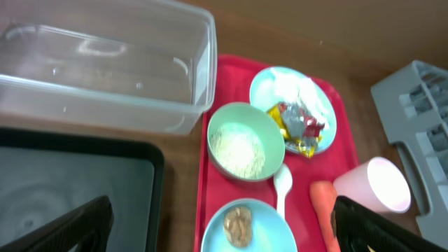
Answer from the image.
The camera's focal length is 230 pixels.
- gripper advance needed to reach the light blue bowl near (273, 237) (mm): 130
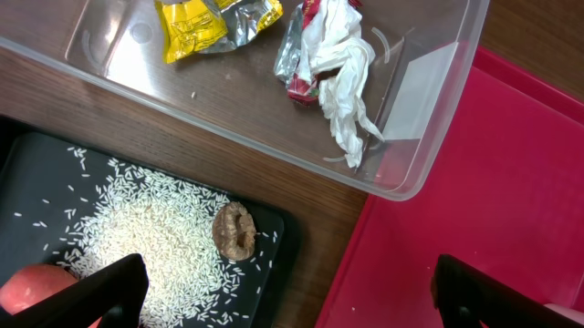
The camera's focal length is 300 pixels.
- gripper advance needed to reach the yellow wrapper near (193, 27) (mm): 206
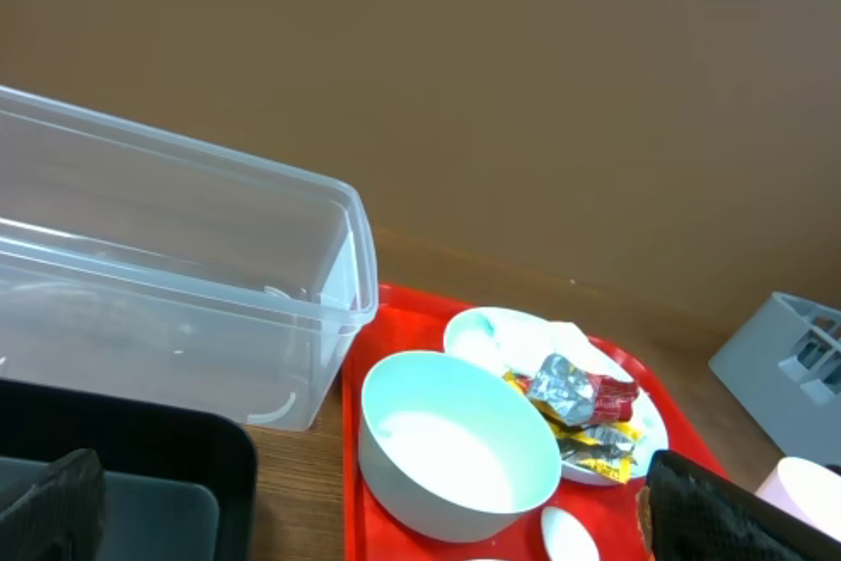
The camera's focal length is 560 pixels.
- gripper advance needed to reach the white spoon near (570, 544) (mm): 144
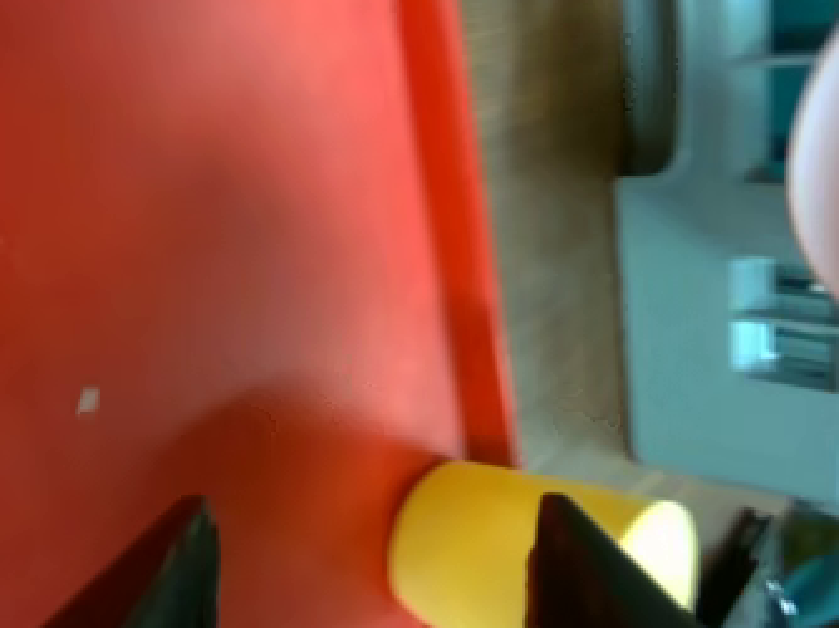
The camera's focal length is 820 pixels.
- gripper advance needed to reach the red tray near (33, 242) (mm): 95
